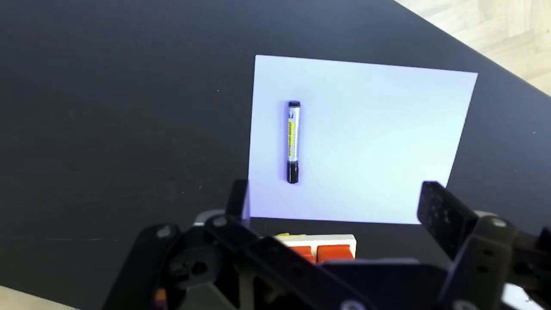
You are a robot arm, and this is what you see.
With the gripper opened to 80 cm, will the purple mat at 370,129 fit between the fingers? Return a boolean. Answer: true
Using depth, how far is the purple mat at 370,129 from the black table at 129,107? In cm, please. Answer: ~36 cm
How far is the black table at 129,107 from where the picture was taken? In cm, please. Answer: ~46 cm
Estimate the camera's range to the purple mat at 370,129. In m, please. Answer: ~0.49 m
